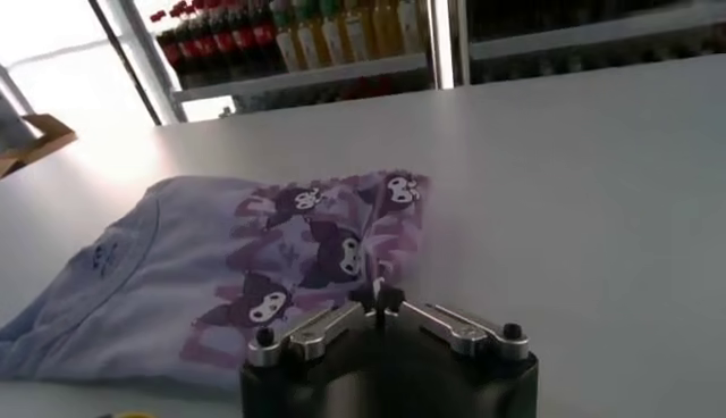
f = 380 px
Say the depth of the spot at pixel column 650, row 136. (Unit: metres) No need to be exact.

around 0.33 m

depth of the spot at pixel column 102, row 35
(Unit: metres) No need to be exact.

around 2.03 m

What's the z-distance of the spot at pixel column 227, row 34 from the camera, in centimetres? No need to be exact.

around 112 cm

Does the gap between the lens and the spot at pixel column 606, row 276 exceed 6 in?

yes

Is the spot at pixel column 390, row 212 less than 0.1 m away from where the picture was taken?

no

